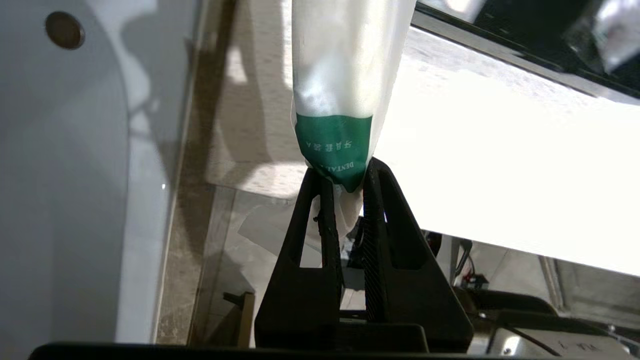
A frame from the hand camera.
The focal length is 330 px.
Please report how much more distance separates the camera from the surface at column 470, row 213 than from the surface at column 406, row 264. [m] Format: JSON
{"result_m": 0.197}
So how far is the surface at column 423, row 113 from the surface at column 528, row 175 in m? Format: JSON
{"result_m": 0.115}
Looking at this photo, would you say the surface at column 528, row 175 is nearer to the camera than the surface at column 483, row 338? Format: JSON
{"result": true}
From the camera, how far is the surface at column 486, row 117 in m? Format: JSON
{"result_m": 0.256}
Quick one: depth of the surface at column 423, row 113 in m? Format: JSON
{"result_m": 0.249}
